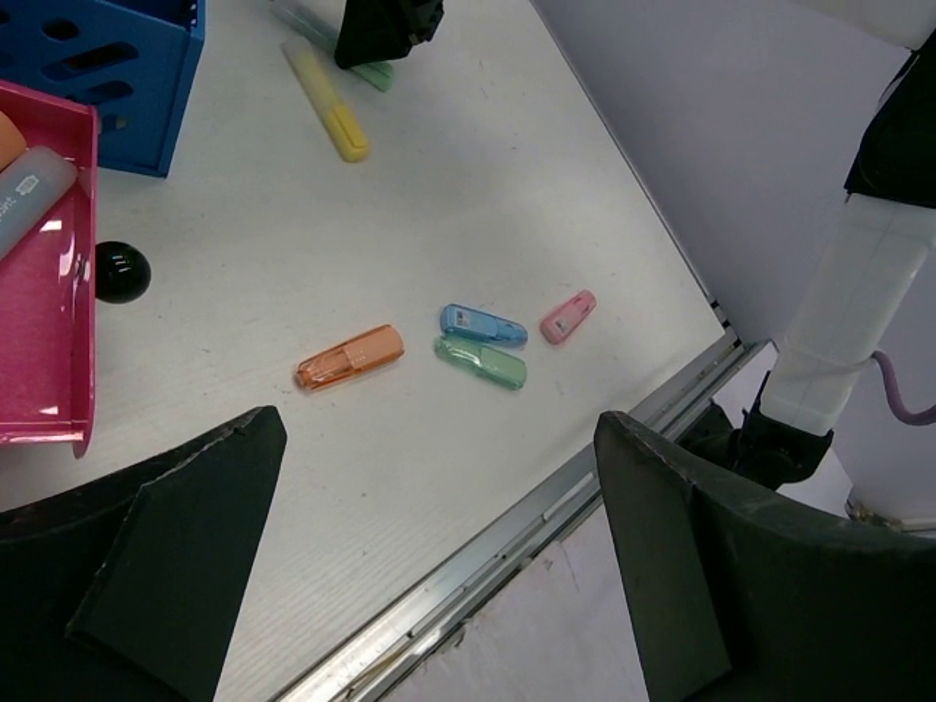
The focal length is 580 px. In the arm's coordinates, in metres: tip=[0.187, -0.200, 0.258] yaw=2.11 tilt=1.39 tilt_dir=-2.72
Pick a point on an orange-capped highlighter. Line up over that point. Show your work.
Orange-capped highlighter: pixel (378, 347)
Going straight down, the gripper lands at: (214, 543)
Error right in the image ~ 0.084 m
Error up in the image ~ 0.144 m
Image right, in the arm's axes = (cos(yaw), sin(yaw)) = (cos(2.11), sin(2.11)) = (-0.513, 0.858)
Image up, in the arm's axes = (-sin(yaw), cos(yaw)) = (-0.858, -0.513)
Move = error right * image right + error up * image up = 0.084 * (-0.513, 0.858) + 0.144 * (-0.858, -0.513) = (-0.167, -0.002) m
Target = tip + move = (0.187, -0.200) + (-0.167, -0.002) = (0.020, -0.202) m
Distance to move = sqrt((-0.167)**2 + (-0.002)**2) = 0.167 m
Lined up to begin with (within 0.02 m)? 0.167 >= 0.02, so no
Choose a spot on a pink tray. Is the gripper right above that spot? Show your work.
Pink tray: pixel (47, 274)
Going straight down, the gripper lands at: (214, 543)
Error right in the image ~ -0.113 m
Error up in the image ~ 0.105 m
Image right, in the arm's axes = (cos(yaw), sin(yaw)) = (cos(2.11), sin(2.11)) = (-0.513, 0.858)
Image up, in the arm's axes = (-sin(yaw), cos(yaw)) = (-0.858, -0.513)
Move = error right * image right + error up * image up = -0.113 * (-0.513, 0.858) + 0.105 * (-0.858, -0.513) = (-0.032, -0.151) m
Target = tip + move = (0.187, -0.200) + (-0.032, -0.151) = (0.155, -0.351) m
Distance to move = sqrt((-0.032)**2 + (-0.151)**2) = 0.154 m
Lined up (within 0.02 m)? 0.154 >= 0.02, so no
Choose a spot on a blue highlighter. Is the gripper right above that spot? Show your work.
Blue highlighter: pixel (465, 322)
Going straight down, the gripper lands at: (214, 543)
Error right in the image ~ 0.158 m
Error up in the image ~ 0.188 m
Image right, in the arm's axes = (cos(yaw), sin(yaw)) = (cos(2.11), sin(2.11)) = (-0.513, 0.858)
Image up, in the arm's axes = (-sin(yaw), cos(yaw)) = (-0.858, -0.513)
Move = error right * image right + error up * image up = 0.158 * (-0.513, 0.858) + 0.188 * (-0.858, -0.513) = (-0.242, 0.039) m
Target = tip + move = (0.187, -0.200) + (-0.242, 0.039) = (-0.055, -0.161) m
Distance to move = sqrt((-0.242)**2 + 0.039**2) = 0.245 m
Lined up (within 0.02 m)? 0.245 >= 0.02, so no
